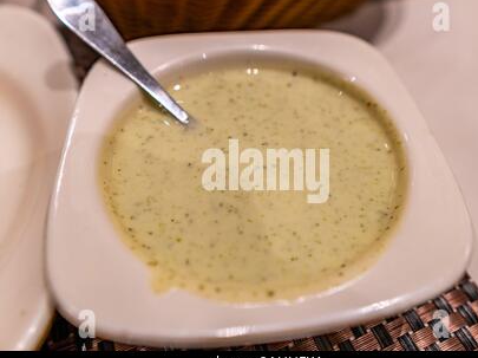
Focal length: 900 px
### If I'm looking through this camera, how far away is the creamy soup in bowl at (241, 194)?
44.1 centimeters

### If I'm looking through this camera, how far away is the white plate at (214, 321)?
38.9 centimeters

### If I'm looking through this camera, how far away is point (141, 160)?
45.7 centimeters

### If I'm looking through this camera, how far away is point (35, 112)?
49.2 centimeters

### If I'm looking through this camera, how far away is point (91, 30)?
48.4 centimeters

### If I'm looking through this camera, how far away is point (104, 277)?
39.8 centimeters

